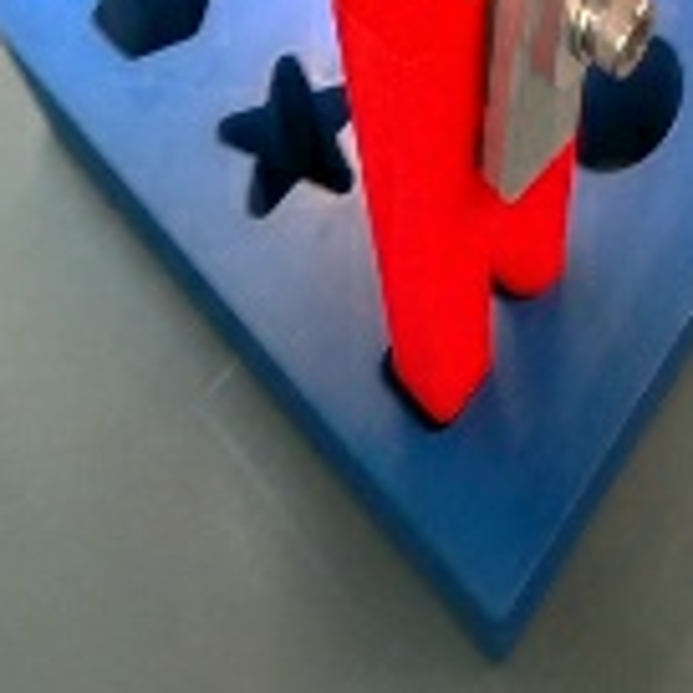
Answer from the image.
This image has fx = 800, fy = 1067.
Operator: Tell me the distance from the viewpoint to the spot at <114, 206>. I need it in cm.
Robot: 29.9
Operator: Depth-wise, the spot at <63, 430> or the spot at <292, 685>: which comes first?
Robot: spot at <292, 685>
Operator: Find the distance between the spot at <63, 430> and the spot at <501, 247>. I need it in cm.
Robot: 15.8
